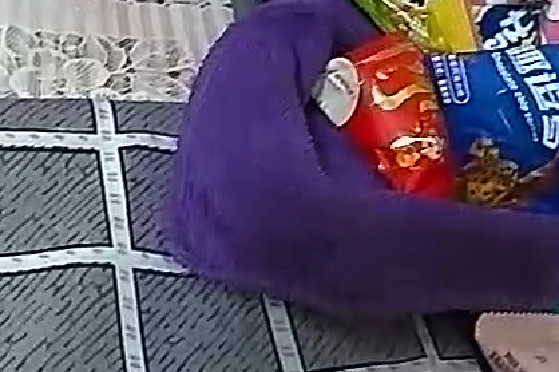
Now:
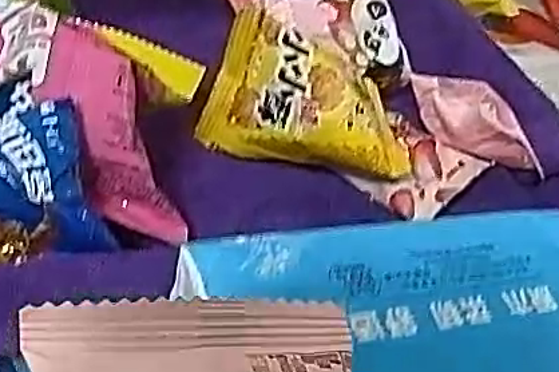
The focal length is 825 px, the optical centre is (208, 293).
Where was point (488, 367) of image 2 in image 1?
out of view
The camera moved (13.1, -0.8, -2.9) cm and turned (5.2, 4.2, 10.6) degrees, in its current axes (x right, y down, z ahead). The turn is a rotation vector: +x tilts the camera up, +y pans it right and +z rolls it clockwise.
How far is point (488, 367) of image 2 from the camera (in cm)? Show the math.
In image 1: out of view, so can't triangulate
Depth by eye ≈ 23.7 cm
